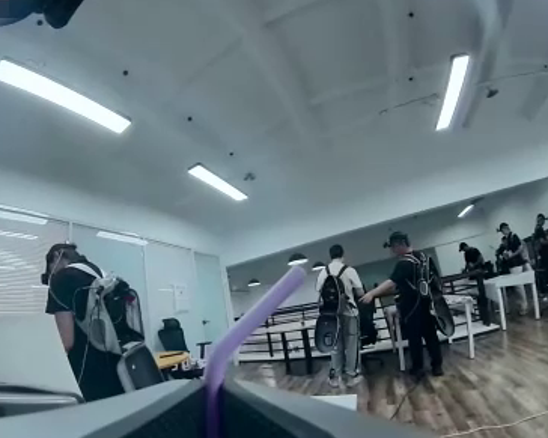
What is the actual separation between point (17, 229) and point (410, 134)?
605.3 centimetres

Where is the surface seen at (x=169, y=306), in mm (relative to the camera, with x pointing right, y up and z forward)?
(-1498, -1241, 2857)

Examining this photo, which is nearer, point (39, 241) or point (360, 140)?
point (39, 241)

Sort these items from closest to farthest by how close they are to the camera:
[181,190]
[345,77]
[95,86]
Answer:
[95,86], [345,77], [181,190]

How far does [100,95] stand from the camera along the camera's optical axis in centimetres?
212.3

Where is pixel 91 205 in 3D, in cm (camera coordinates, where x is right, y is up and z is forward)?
(-229.3, 28.9, 234.5)

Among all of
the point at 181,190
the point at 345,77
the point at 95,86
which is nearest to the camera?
the point at 95,86

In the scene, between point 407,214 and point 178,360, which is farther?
point 407,214

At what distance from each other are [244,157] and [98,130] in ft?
7.803

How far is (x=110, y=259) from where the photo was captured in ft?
7.530

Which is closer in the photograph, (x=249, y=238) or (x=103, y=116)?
(x=103, y=116)

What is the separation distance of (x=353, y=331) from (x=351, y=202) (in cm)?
256.1

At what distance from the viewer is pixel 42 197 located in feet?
5.790

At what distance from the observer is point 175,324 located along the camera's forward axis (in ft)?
8.486

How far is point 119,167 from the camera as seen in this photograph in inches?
117.35

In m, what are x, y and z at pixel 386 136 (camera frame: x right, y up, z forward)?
(2.099, 1.573, 4.243)

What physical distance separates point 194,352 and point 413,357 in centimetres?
301.4

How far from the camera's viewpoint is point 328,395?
80.55 inches

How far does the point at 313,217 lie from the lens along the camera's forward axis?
454.0 centimetres

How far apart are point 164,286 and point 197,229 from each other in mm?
1603

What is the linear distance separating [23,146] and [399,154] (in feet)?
19.096

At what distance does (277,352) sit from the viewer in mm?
4127

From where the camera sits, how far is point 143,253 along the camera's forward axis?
111.74 inches
